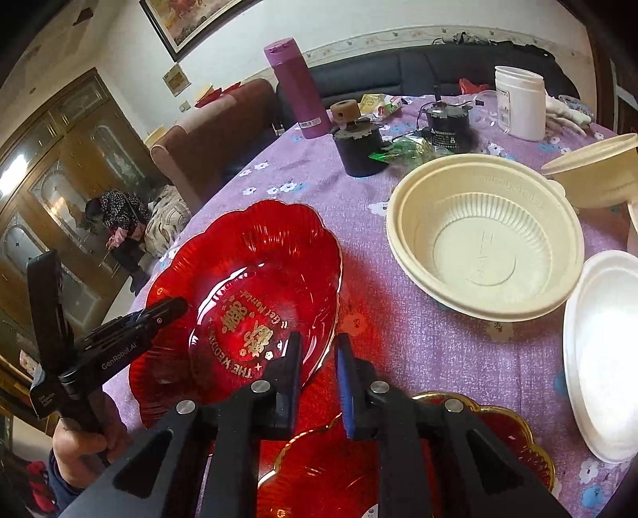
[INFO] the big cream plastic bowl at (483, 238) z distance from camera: 17 cm
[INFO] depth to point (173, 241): 171 cm
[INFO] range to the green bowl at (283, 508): green bowl not found
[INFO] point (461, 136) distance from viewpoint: 23 cm
